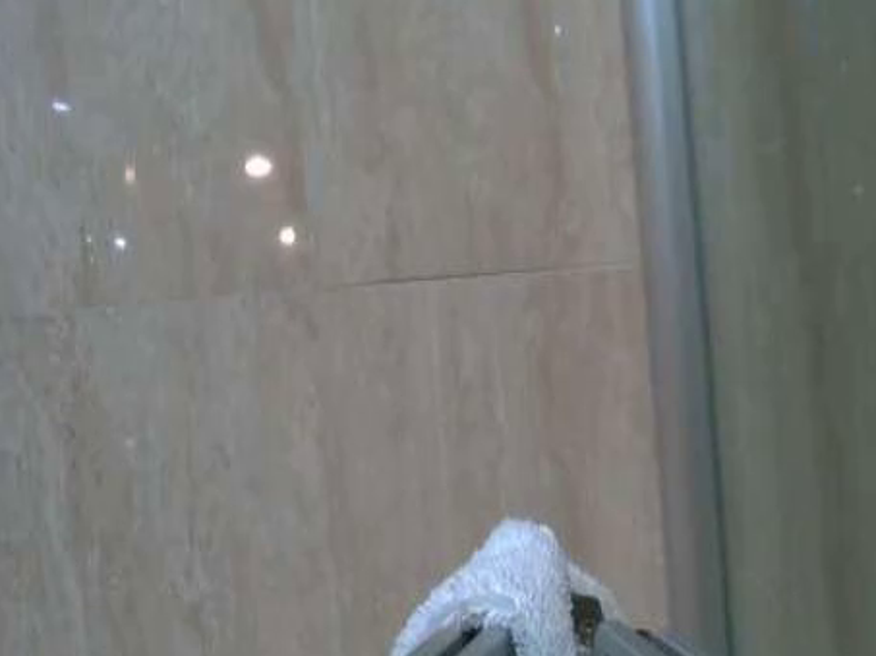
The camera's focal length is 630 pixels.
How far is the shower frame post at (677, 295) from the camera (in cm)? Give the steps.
Physical size ≈ 4.6 cm
Edges: (646, 298), (703, 293)
Apparent size = √((703 - 646)² + (298 - 293)²) = 57 px
Distance from the camera = focal length · physical size / apparent size = 630 · 4.6 / 57 = 50.8 cm
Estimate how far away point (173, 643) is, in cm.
42.5
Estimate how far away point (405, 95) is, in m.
0.474
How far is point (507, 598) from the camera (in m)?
0.172
